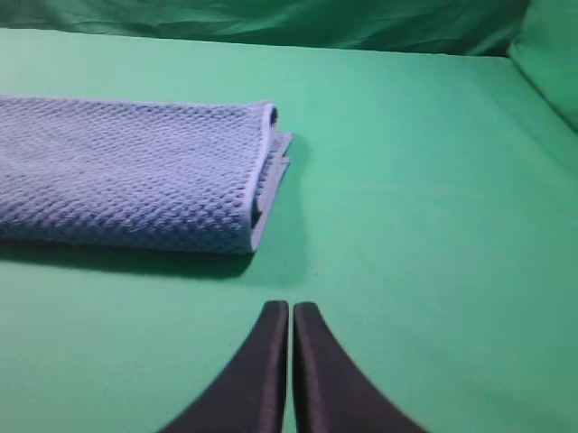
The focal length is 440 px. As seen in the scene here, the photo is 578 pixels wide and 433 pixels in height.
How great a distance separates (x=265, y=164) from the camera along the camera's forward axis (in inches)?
15.25

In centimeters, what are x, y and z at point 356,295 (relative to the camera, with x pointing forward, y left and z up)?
(28.9, -4.3, -5.9)

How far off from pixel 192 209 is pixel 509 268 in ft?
0.722

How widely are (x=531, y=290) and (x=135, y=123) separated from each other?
14.05 inches

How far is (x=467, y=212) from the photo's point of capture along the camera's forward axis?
0.355m

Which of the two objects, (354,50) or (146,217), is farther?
(354,50)

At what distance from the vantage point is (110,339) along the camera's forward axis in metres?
0.263

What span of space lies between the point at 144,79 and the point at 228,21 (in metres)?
0.205

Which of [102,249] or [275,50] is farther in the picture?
[275,50]

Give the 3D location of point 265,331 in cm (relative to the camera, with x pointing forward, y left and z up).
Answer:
(9.8, 0.5, -2.8)

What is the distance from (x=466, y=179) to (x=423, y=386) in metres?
0.211

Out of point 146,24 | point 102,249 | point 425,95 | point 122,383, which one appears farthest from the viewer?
point 146,24

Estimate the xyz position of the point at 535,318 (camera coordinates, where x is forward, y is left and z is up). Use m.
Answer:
(0.274, -0.150, -0.070)

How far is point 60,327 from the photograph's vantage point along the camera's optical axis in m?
0.269

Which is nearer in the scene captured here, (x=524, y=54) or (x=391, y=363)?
(x=391, y=363)

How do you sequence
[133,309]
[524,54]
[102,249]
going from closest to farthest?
[133,309] → [102,249] → [524,54]

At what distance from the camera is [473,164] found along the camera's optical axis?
1.344 ft

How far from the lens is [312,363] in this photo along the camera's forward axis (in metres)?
0.085

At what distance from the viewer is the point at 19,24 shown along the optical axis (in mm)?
755

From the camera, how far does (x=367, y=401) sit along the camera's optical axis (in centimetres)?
7.3

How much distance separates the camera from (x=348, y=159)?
1.372ft

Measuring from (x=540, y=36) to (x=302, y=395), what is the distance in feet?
2.028

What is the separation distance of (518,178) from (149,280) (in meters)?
0.318
